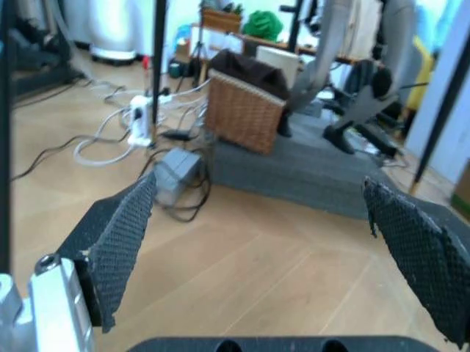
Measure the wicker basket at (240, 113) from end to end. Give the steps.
Real span ≈ 27.9 cm
Edges: (208, 99), (276, 128)
Span in pixels = √((276 − 208)² + (128 − 99)²) = 74 px
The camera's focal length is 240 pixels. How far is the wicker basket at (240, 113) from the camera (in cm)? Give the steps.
Distance = focal length × real span / span in pixels = 240 × 27.9 / 74 = 90.5 cm
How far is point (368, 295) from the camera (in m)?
0.675
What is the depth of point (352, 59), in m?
2.136
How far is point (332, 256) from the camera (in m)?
0.771
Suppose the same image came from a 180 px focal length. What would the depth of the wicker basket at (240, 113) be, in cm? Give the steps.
Distance = focal length × real span / span in pixels = 180 × 27.9 / 74 = 67.9 cm
